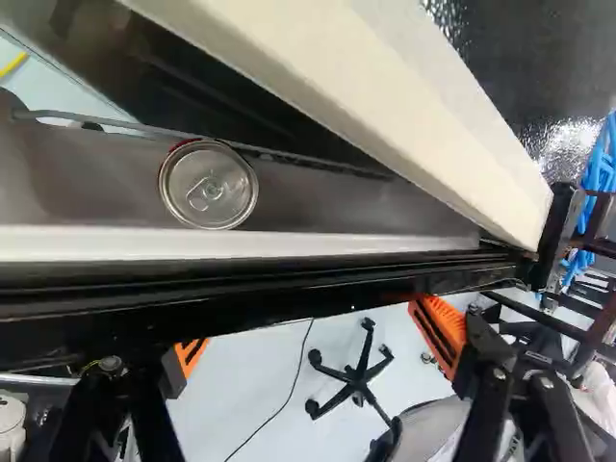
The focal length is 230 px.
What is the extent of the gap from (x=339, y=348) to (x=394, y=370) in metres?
0.67

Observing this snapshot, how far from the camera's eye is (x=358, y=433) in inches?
69.64

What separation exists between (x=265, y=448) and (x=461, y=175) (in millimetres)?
1749

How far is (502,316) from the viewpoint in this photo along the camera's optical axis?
230.8cm

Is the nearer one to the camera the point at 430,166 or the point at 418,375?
the point at 430,166

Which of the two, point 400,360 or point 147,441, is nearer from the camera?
point 147,441

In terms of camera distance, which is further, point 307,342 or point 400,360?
point 400,360

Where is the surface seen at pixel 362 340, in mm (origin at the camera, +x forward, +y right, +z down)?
(1449, 287, 629)

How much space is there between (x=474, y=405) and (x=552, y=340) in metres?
2.26

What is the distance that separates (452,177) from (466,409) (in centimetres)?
138.9

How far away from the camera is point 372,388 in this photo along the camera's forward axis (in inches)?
64.87

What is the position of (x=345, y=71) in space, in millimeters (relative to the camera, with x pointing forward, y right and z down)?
(95, 12, -70)

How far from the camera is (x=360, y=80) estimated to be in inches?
3.82

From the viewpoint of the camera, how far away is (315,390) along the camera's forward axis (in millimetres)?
1375

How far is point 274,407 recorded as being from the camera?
1255 millimetres

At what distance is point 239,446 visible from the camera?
3.978ft

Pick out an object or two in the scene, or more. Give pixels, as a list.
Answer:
- can (208,186)
- fridge door (241,296)

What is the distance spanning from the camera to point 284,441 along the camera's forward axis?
1375 mm
